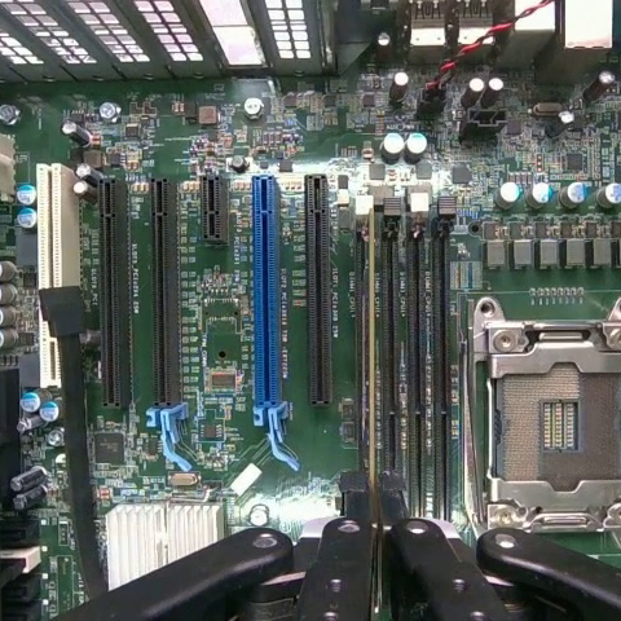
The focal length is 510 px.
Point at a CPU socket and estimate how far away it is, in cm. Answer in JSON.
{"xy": [564, 459], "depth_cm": 20.3}
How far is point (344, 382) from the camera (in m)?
0.206
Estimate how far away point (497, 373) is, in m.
0.201
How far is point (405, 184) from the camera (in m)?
0.206
